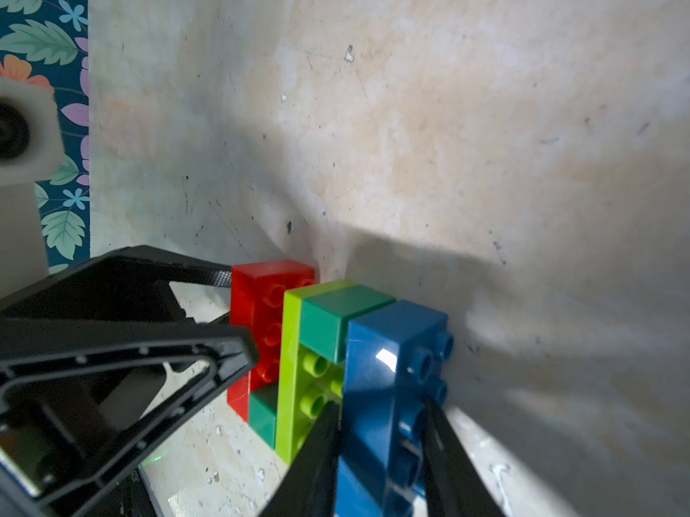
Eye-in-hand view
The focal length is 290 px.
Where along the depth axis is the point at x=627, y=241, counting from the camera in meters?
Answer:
0.065 meters
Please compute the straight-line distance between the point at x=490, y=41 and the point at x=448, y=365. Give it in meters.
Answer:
0.098 meters
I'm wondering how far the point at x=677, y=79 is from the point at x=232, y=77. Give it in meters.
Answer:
0.200 meters
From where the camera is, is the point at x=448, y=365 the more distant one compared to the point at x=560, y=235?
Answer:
Yes
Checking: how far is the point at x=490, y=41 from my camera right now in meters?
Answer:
0.081 meters
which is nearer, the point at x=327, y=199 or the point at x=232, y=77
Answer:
The point at x=327, y=199
